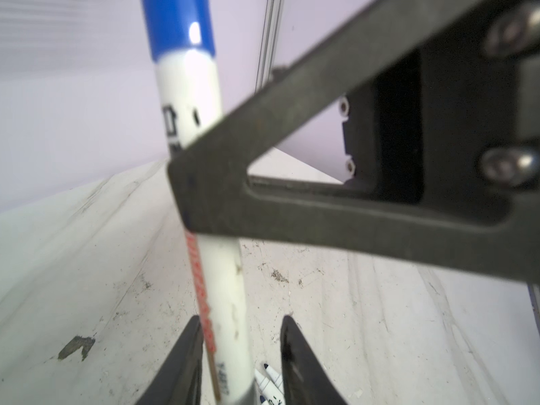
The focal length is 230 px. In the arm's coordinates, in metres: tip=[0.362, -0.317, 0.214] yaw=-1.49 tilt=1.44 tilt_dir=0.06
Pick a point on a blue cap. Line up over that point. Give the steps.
Blue cap: at (179, 24)
Going straight down, the gripper lands at: (242, 331)
Error right in the picture: about -0.021 m
Error up in the picture: about 0.005 m
Picture right, in the arm's axes = (cos(yaw), sin(yaw)) = (cos(-1.49), sin(-1.49)) = (0.081, -0.997)
Picture up, in the arm's axes = (-sin(yaw), cos(yaw)) = (0.997, 0.081)
Move = error right * picture right + error up * picture up = -0.021 * (0.081, -0.997) + 0.005 * (0.997, 0.081) = (0.003, 0.021) m
New position = tip + move = (0.362, -0.317) + (0.003, 0.021) = (0.365, -0.296) m
Distance to move = sqrt(0.003^2 + 0.021^2) = 0.021 m
Lined up to begin with (within 0.02 m)? 0.021 >= 0.02, so no
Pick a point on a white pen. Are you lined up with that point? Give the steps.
White pen: at (275, 377)
Going straight down, the gripper lands at: (242, 331)
Error right in the picture: about 0.053 m
Error up in the picture: about 0.050 m (measured parallel to the ground, though from here the point appears below the landing spot)
Picture right, in the arm's axes = (cos(yaw), sin(yaw)) = (cos(-1.49), sin(-1.49)) = (0.081, -0.997)
Picture up, in the arm's axes = (-sin(yaw), cos(yaw)) = (0.997, 0.081)
Move = error right * picture right + error up * picture up = 0.053 * (0.081, -0.997) + 0.050 * (0.997, 0.081) = (0.054, -0.049) m
New position = tip + move = (0.362, -0.317) + (0.054, -0.049) = (0.416, -0.366) m
Distance to move = sqrt(0.054^2 + (-0.049)^2) = 0.073 m
Lined up (within 0.02 m)? 0.073 >= 0.02, so no
